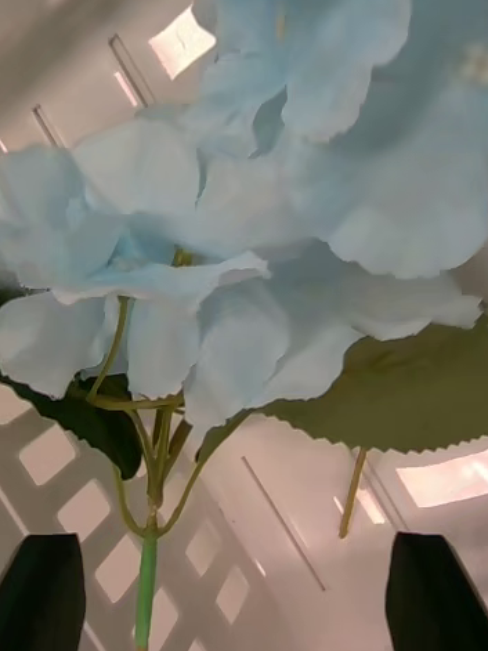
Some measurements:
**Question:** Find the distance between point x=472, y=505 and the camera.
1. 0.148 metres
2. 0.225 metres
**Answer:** 2

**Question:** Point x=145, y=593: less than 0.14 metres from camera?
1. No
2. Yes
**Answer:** 1

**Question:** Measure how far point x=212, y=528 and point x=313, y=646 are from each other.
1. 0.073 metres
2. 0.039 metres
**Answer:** 1

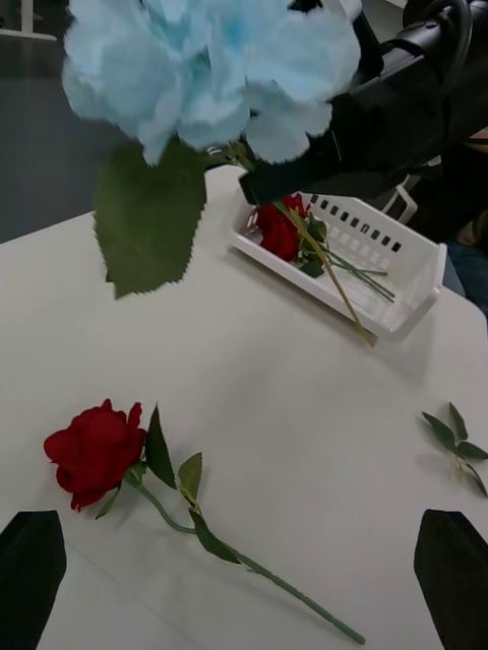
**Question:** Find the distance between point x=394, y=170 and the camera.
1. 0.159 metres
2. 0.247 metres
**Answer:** 2

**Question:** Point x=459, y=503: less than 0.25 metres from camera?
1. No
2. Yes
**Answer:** 1

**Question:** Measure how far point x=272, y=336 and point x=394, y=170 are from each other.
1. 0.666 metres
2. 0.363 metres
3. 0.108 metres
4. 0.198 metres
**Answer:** 2

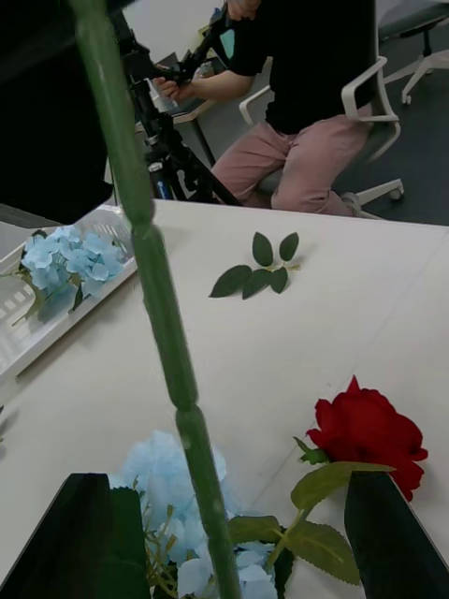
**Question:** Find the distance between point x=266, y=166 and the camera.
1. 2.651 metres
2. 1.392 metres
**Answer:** 2

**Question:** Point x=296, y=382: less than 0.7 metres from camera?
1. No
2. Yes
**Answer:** 2

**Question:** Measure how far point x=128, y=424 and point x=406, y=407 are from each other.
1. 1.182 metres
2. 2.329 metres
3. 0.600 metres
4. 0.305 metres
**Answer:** 4

